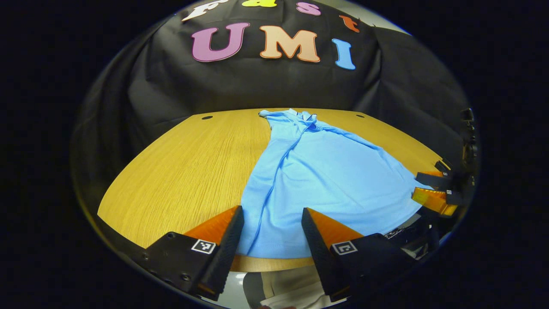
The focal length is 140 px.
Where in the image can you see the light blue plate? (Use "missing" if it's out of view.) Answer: missing
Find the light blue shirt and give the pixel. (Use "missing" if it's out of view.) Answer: (x=326, y=171)
